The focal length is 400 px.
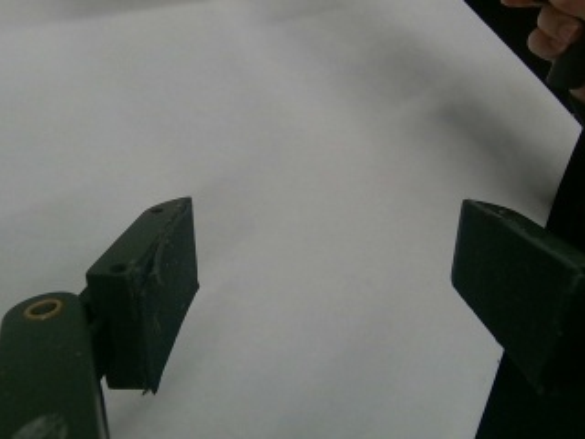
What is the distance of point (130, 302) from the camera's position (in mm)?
68

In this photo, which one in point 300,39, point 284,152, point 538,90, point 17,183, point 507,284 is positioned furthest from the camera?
point 538,90

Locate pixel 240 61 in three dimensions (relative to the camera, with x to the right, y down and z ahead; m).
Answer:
(-0.033, -0.099, 0.246)

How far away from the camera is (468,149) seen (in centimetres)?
32.9

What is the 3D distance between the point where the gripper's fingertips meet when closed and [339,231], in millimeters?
106

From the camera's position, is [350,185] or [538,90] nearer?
[350,185]

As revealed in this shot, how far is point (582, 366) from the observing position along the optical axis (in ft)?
0.24

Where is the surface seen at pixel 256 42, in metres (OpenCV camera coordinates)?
(-0.024, -0.118, 0.263)

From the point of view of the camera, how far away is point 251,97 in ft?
0.77

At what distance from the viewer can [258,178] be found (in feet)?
0.68

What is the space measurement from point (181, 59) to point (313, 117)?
3.40 inches

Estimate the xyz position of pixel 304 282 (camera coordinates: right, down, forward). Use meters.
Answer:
(0.006, 0.030, 0.191)

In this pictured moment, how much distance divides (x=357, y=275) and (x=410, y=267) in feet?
0.14

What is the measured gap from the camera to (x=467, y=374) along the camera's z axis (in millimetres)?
215

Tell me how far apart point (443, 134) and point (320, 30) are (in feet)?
0.42

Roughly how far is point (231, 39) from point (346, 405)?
0.723 ft

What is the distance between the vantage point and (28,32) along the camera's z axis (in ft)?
0.59

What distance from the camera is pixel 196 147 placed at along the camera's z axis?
0.647ft

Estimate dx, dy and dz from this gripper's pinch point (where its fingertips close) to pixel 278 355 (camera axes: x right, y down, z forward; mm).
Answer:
(-14, 51, 55)

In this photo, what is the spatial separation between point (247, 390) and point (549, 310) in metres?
0.12

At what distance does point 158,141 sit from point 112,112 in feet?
0.08

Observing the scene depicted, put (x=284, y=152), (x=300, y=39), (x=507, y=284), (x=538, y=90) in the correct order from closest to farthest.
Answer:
(x=507, y=284), (x=284, y=152), (x=300, y=39), (x=538, y=90)

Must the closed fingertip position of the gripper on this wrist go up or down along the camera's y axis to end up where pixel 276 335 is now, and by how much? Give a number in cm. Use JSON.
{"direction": "down", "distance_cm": 4.4}

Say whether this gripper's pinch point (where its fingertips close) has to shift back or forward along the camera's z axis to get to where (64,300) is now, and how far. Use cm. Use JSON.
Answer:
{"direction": "back", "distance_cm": 4.5}

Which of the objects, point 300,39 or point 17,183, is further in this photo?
point 300,39

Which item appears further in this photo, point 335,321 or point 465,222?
point 335,321

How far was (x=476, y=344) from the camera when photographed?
0.23 metres
